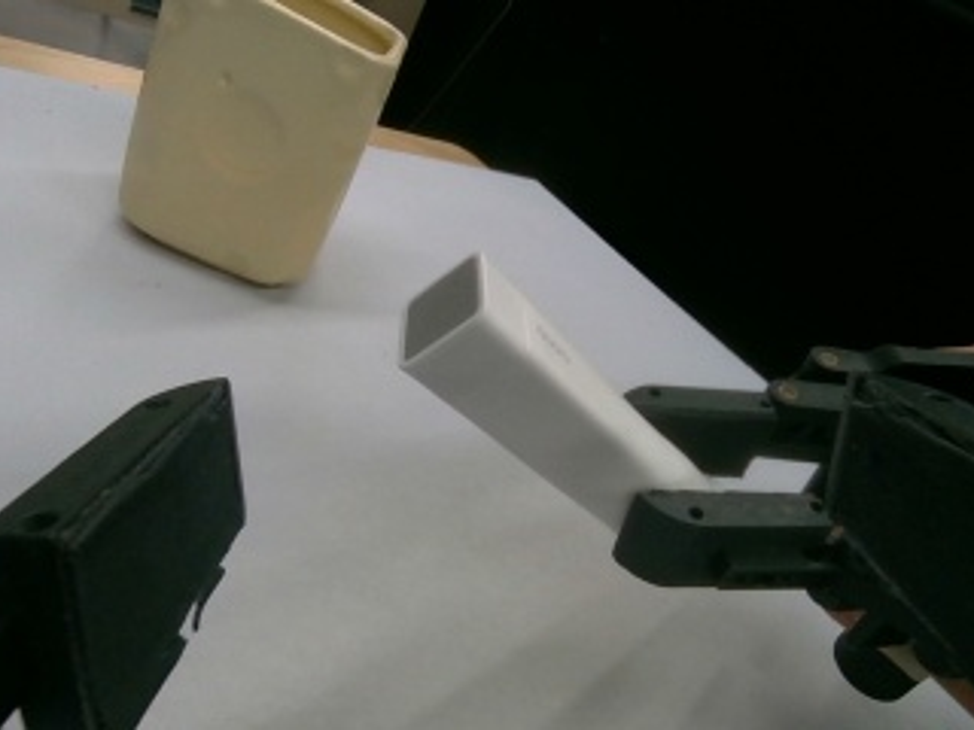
If the image were rotated 90 degrees counterclockwise, would the white plastic tube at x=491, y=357 be below or above the cup?
above
In the horizontal range covered by the white plastic tube and the cup, is the cup at the left or right end?
left
